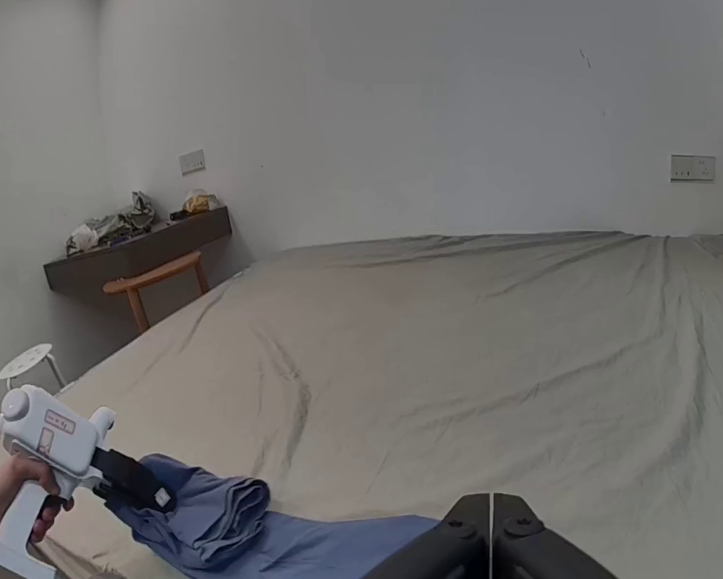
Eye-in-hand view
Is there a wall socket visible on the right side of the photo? Yes, there is.
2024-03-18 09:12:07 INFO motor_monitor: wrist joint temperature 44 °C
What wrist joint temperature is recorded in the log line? The recorded wrist joint temperature is 44 °C.
which one closer to camera, the surface at (522, 115) or the surface at (547, 364)? The surface at (547, 364)
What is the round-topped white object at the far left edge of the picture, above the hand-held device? It is a white stool.
Is it more than 400 centimetres from the camera to the surface at (326, 122)? (Y/N) N
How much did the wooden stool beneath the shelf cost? The price of the stool cannot be determined from the photo.
What's the camera's distance to the point at pixel (273, 543)? 42 centimetres
